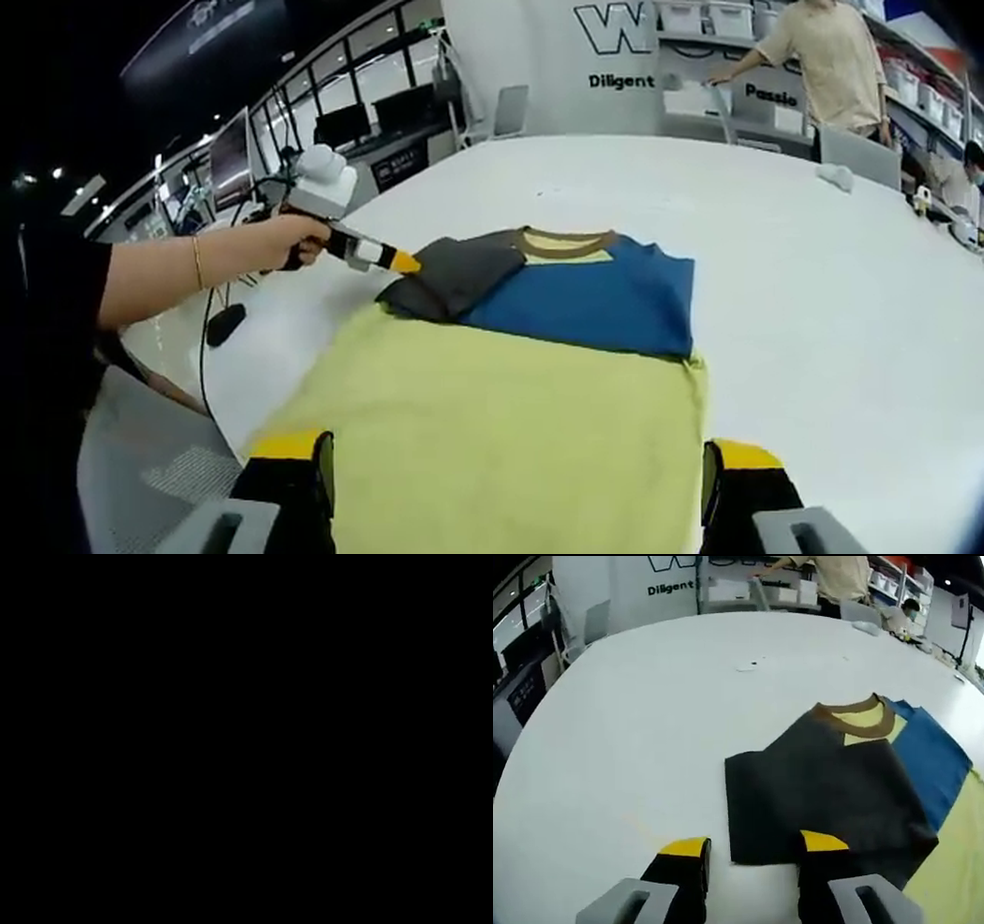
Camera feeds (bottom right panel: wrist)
In this image, the depth of the brown collar at x=847, y=713 is roughly 8.5in.
The distance from the camera to the surface at x=854, y=623 minus the distance to the surface at x=809, y=678 comes out to 17.6in.
Between the surface at x=696, y=591 and the white table at x=630, y=729, the greater distance from the camera belongs to the surface at x=696, y=591.
From the look of it, the surface at x=719, y=750 is 7.1in from the camera.
Comparing the surface at x=712, y=802 with the surface at x=819, y=648, the object at greater depth is the surface at x=819, y=648.
The distance from the camera to the surface at x=904, y=701 is 9.3in.
